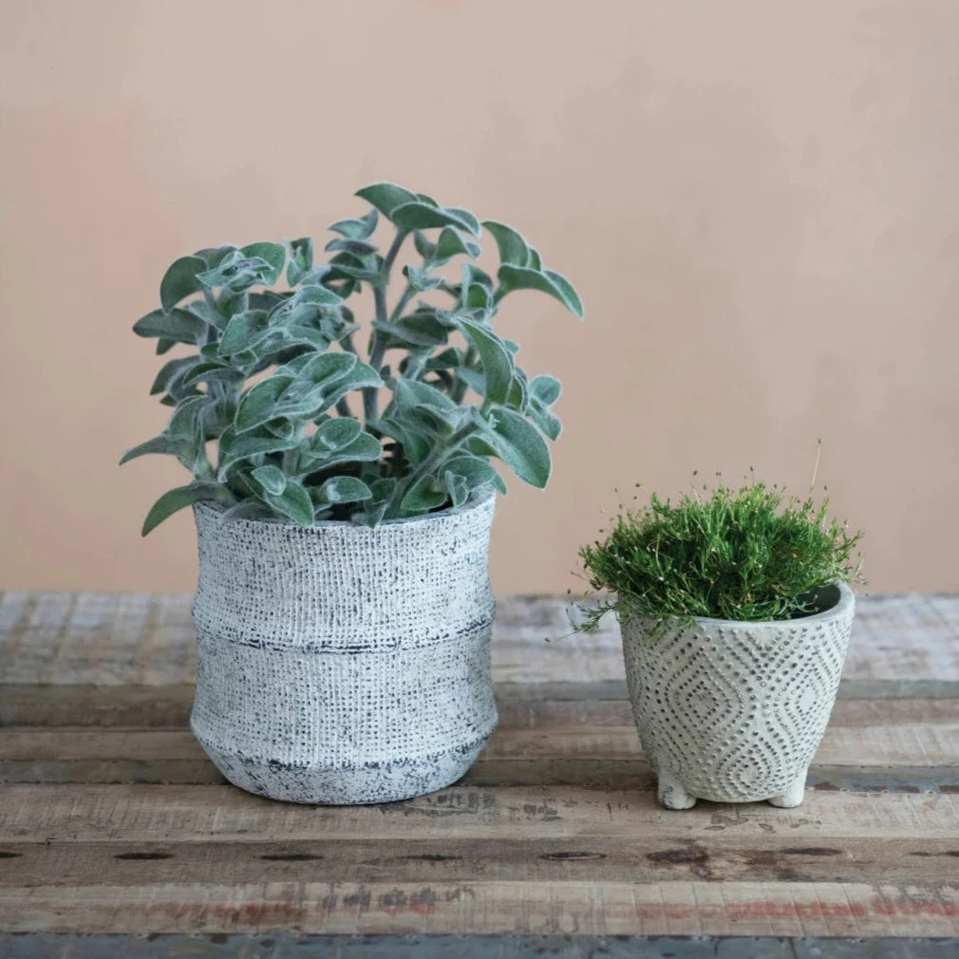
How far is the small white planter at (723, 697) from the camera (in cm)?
83.3
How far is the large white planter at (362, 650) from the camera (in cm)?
85.1
